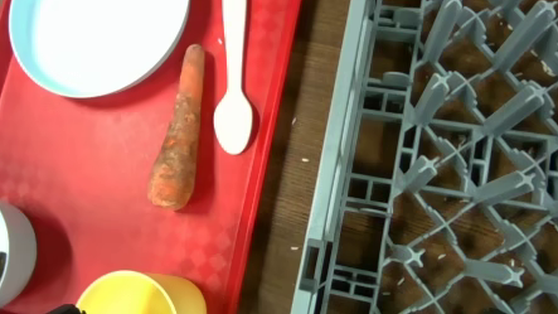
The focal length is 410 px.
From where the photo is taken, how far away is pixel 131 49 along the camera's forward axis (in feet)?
1.268

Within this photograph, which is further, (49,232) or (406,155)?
(49,232)

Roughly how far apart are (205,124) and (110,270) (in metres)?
0.152

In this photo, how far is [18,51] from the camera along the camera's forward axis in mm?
393

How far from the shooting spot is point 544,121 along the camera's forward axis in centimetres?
30.4

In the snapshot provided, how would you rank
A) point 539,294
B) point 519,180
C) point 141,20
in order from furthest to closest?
point 141,20 > point 539,294 > point 519,180

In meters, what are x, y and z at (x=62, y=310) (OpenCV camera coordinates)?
(-0.046, 0.033, 0.085)

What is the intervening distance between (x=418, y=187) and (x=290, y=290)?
0.417ft

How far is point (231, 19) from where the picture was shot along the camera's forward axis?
14.67 inches

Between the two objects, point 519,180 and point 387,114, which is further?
point 387,114

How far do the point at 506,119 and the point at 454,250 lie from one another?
10.2cm

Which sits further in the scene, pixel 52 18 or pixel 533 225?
pixel 52 18

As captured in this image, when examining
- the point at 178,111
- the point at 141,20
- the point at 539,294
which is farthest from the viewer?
the point at 141,20

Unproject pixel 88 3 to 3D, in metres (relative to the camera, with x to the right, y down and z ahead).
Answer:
(-0.186, -0.150, 0.406)

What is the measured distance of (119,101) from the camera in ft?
1.255

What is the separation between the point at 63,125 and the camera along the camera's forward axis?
15.30 inches

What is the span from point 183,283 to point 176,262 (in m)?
0.031

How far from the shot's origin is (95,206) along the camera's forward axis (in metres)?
0.365

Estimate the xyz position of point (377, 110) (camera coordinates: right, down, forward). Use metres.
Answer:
(0.079, -0.037, 0.330)

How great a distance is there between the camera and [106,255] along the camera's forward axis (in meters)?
0.352

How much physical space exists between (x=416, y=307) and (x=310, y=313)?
0.346 ft

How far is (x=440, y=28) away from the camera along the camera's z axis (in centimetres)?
27.9

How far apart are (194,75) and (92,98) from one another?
0.364 ft
